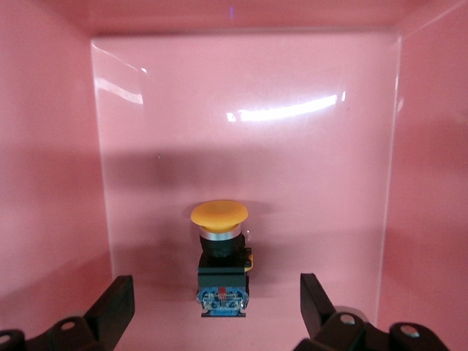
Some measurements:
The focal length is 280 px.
Where do I need to move, side to side and up and down, to be pointing at the button at pixel (221, 248)? Use inches.
right: 0.0, then up: 0.3
please estimate depth for the button at pixel (221, 248)
Use inches. Number only.
7.5
